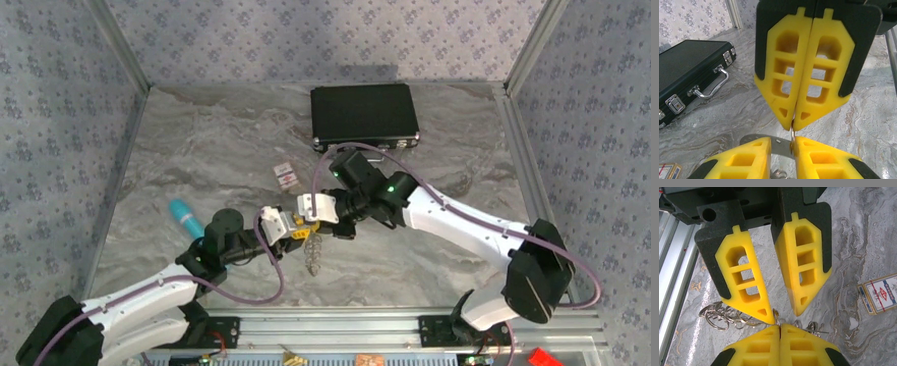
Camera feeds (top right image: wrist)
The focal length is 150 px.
What's the straight distance from the shut black case located at [688, 70] over to the spot at pixel [691, 24] (centimeters)? 38.8 cm
What's the straight distance from the spot at pixel [887, 128] over to the spot at pixel [779, 25] (centimeters)? 27.7 cm
What's the straight distance from the spot at pixel [787, 27] over to the spot at pixel [703, 89] (centimeters)? 37.6 cm
What's the straight distance from the spot at pixel [816, 111] over to the spot at pixel [725, 32] (centimeters)? 76.5 cm
ok so the spot at pixel [703, 89] and the spot at pixel [887, 128], which one is further away from the camera in this shot the spot at pixel [703, 89]
